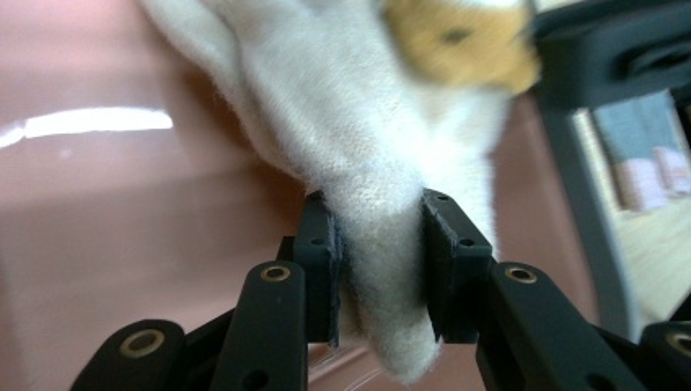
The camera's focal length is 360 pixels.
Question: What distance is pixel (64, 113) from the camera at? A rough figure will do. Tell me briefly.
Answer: Measured from the camera, pixel (64, 113) is 13 centimeters away.

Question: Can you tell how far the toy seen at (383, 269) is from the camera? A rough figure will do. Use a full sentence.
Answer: The camera depth at the toy seen at (383, 269) is 9 centimeters.

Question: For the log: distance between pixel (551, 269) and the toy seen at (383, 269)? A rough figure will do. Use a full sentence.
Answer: Between pixel (551, 269) and the toy seen at (383, 269), the distance is 10 centimeters.

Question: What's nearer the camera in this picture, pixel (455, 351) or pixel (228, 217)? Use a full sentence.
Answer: When pixel (455, 351) and pixel (228, 217) are compared by distance to the camera, the closer is pixel (228, 217).

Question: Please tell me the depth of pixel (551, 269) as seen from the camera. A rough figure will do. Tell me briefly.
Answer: The z-distance from the camera to pixel (551, 269) is 15 centimeters.

